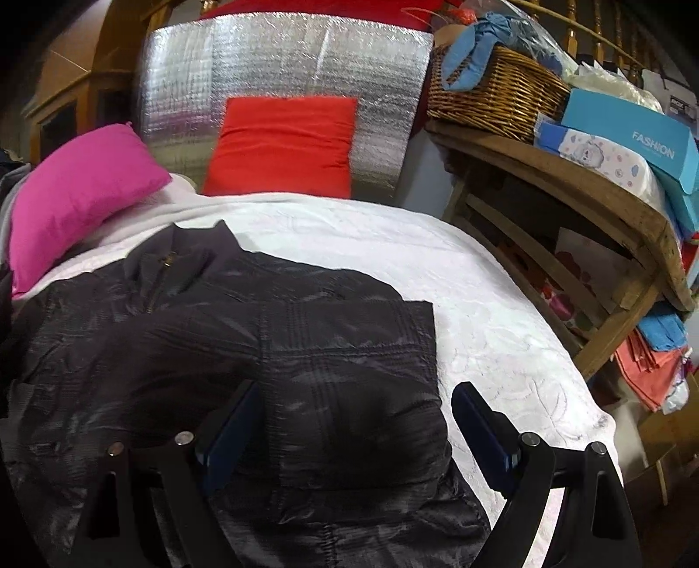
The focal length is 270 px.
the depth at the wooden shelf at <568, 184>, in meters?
Roughly 0.280 meters.
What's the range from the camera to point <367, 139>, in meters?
Roughly 0.742 meters.
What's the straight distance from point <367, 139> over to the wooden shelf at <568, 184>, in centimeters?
Roughly 64.8 centimeters.
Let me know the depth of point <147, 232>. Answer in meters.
Roughly 0.353 meters.
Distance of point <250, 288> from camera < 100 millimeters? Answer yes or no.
No.
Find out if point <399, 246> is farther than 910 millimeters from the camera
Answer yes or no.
No.
